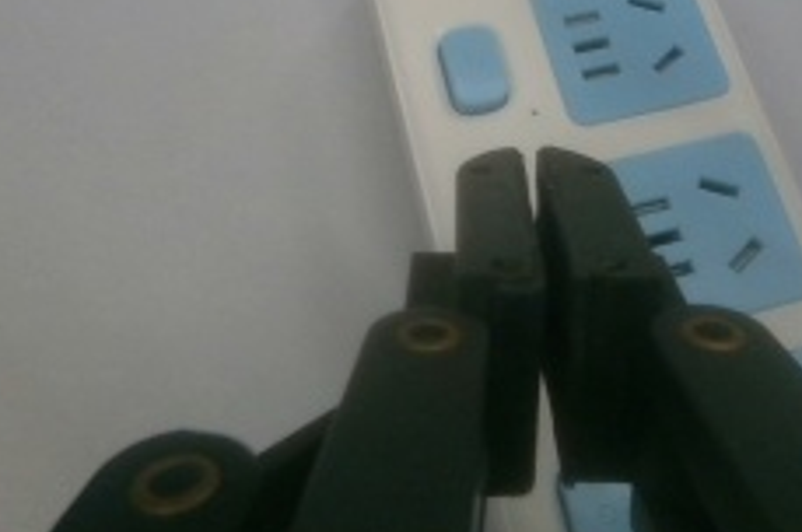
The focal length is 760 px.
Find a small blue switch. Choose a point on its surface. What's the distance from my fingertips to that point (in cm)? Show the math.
Where the fingertips would meet: at (521, 205), depth ≈ 11.2 cm
Small blue switch: at (474, 68), depth ≈ 15.0 cm
Forward = object depth - fingertip depth = 15.0 - 11.2 = 3.8 cm
Right of the fingertips ≈ -0.6 cm
Down from the fingertips ≈ -2.5 cm
Distance = sqrt(forward^2 + right^2 + down^2) = sqrt(3.8^2 + (-0.6)^2 + (-2.5)^2) = 4.6 cm
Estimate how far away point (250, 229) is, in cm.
17.0
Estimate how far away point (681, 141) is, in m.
0.147
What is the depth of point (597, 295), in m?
0.073
